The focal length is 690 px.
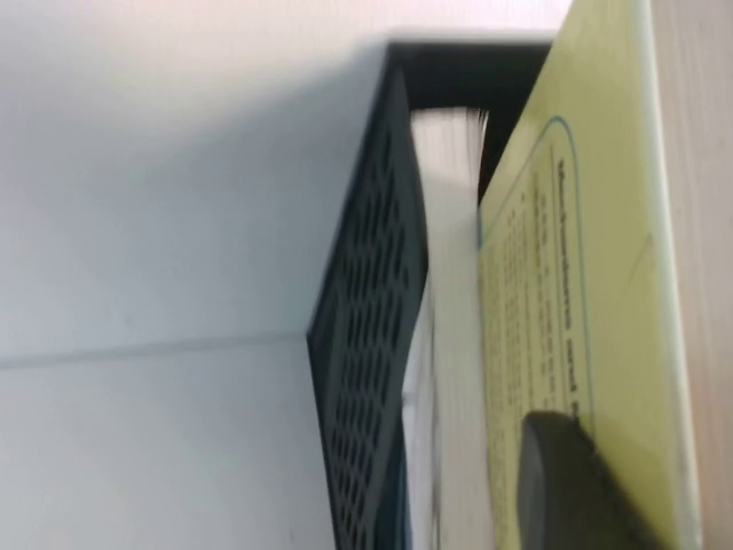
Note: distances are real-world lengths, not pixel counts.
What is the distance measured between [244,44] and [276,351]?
288mm

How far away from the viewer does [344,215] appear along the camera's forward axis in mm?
366

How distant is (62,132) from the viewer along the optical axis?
0.279m

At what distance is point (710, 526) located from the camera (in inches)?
2.79

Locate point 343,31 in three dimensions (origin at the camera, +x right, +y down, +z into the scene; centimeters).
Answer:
(-0.7, -9.5, 26.1)

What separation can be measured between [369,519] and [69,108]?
0.232 m

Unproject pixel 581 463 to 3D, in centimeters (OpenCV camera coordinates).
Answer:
(2.8, 2.3, 9.0)

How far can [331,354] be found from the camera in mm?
422

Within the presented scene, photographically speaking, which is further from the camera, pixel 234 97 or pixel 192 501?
pixel 192 501

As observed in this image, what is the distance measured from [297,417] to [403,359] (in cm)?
24.7

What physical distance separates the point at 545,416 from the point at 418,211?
0.133m

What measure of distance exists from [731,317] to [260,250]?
1.088 ft

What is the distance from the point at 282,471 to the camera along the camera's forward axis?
18.51 inches

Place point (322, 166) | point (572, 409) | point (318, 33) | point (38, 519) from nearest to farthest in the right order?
1. point (572, 409)
2. point (318, 33)
3. point (322, 166)
4. point (38, 519)

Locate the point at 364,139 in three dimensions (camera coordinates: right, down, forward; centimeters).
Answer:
(0.1, -6.5, 31.2)

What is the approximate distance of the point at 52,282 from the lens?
37.9 cm

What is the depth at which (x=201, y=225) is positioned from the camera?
35.6cm

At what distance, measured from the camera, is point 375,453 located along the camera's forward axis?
32.4 cm

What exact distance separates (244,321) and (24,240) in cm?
16.3

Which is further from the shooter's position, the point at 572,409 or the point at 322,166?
the point at 322,166

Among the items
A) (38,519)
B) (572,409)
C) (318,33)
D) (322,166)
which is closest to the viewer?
(572,409)

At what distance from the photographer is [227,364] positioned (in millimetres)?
496
